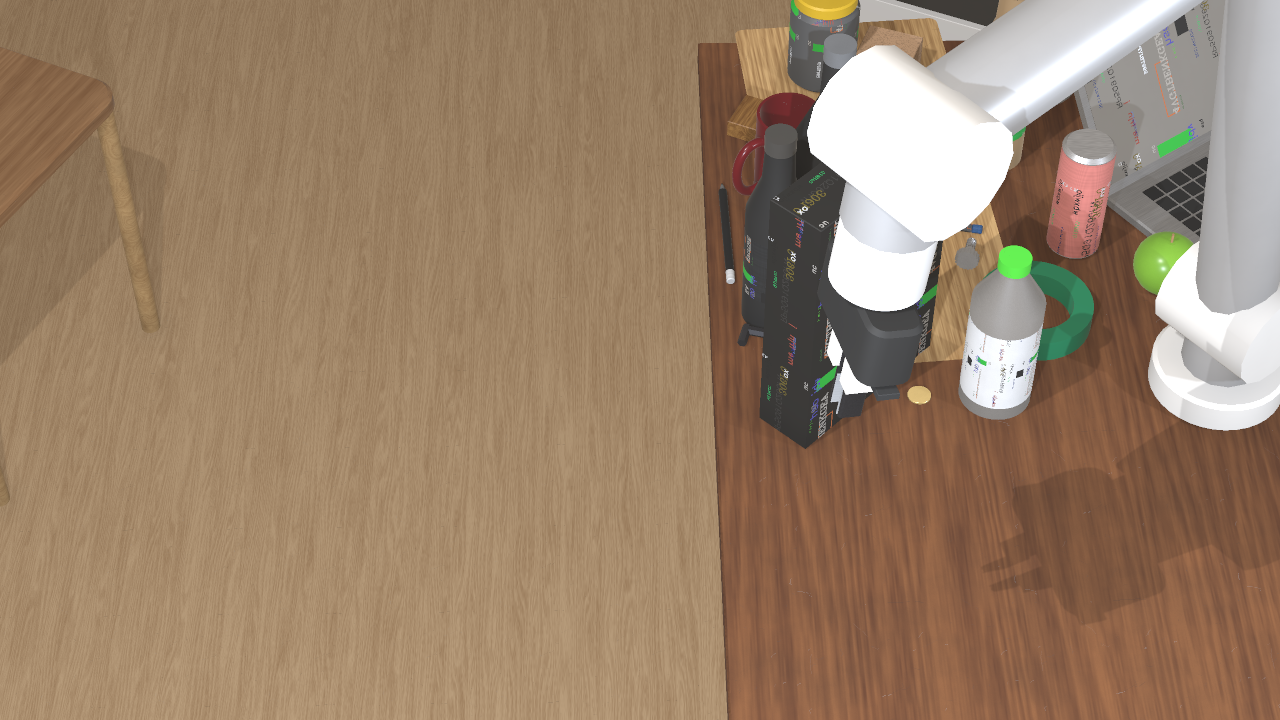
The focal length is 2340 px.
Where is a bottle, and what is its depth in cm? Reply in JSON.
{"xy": [1002, 338], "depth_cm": 213.5}
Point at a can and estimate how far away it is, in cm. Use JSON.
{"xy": [1081, 193], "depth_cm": 229.4}
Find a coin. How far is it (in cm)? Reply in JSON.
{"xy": [919, 395], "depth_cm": 223.2}
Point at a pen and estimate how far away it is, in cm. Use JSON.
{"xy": [726, 235], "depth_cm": 237.5}
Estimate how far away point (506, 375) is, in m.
3.49
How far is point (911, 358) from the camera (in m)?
1.70
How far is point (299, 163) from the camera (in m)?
3.82
